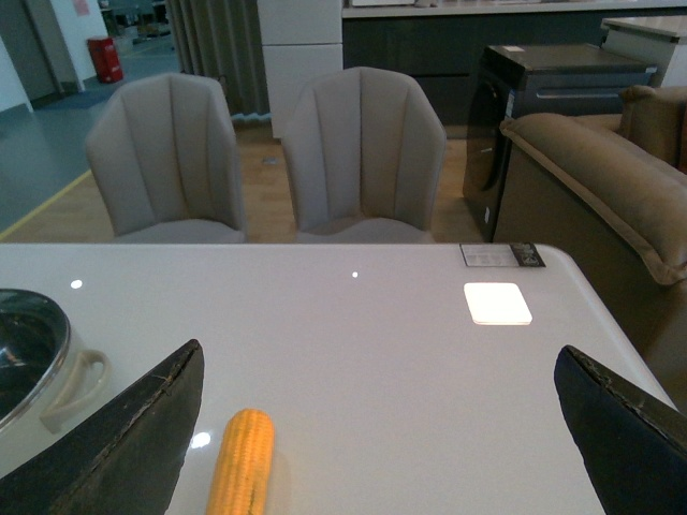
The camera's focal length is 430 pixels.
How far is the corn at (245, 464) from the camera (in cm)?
39.0
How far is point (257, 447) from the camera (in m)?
0.394
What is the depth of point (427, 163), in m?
1.175
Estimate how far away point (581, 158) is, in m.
1.255
